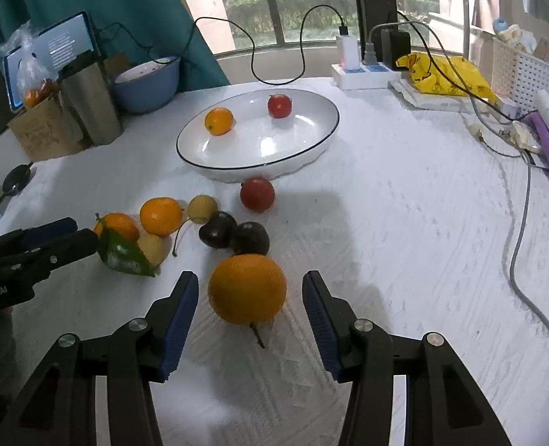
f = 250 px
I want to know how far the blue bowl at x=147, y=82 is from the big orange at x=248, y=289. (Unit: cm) 41.0 centimetres
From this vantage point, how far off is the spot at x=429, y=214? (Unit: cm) 17.3 centimetres
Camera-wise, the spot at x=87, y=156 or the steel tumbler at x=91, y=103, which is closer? the steel tumbler at x=91, y=103
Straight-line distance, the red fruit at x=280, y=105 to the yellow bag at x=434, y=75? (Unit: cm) 21.5 centimetres
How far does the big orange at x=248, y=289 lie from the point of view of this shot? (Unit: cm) 12.2 centimetres
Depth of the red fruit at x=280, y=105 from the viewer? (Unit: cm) 28.1 centimetres
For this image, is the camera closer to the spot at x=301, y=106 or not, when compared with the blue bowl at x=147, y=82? yes
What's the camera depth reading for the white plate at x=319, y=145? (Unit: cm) 20.3 centimetres
